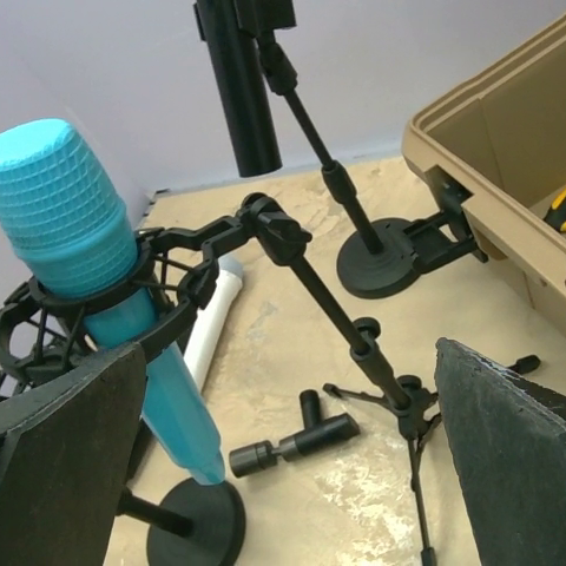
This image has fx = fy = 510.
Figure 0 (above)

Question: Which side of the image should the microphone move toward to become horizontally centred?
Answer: right

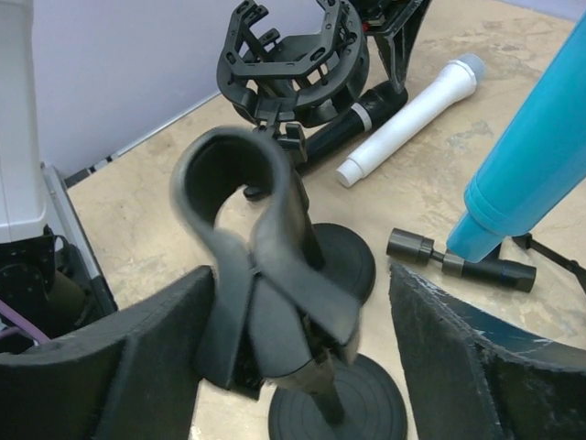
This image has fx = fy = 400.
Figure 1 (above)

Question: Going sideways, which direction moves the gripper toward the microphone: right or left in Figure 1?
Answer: right

